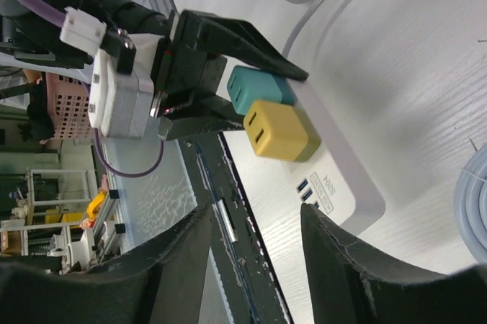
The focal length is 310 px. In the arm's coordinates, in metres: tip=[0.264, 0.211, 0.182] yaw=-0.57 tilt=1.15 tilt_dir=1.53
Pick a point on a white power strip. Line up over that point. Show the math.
White power strip: at (332, 183)
Where the gripper would land: (348, 201)
Gap right in the picture ~ -0.014 m
Gap up in the picture ~ 0.011 m
Picture right, in the arm's axes = (cos(yaw), sin(yaw)) = (cos(-0.57), sin(-0.57)) = (0.842, -0.540)
Picture up, in the arm's axes = (-sin(yaw), cos(yaw)) = (0.540, 0.842)
Move = gap right * picture right + gap up * picture up = -0.014 * (0.842, -0.540) + 0.011 * (0.540, 0.842) = (-0.006, 0.017) m
Target = tip + move = (0.264, 0.211) + (-0.006, 0.017) = (0.258, 0.228) m
Length of the move = sqrt((-0.006)**2 + 0.017**2) = 0.018 m
Lined up before the move (within 0.02 m)? 0.018 < 0.02, so yes
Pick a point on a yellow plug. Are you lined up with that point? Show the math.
Yellow plug: at (283, 137)
Where the gripper would land: (348, 201)
Gap right in the picture ~ -0.036 m
Gap up in the picture ~ 0.043 m
Picture right, in the arm's axes = (cos(yaw), sin(yaw)) = (cos(-0.57), sin(-0.57)) = (0.842, -0.540)
Picture up, in the arm's axes = (-sin(yaw), cos(yaw)) = (0.540, 0.842)
Move = gap right * picture right + gap up * picture up = -0.036 * (0.842, -0.540) + 0.043 * (0.540, 0.842) = (-0.007, 0.056) m
Target = tip + move = (0.264, 0.211) + (-0.007, 0.056) = (0.257, 0.267) m
Length of the move = sqrt((-0.007)**2 + 0.056**2) = 0.056 m
Lined up (within 0.02 m)? 0.056 >= 0.02, so no
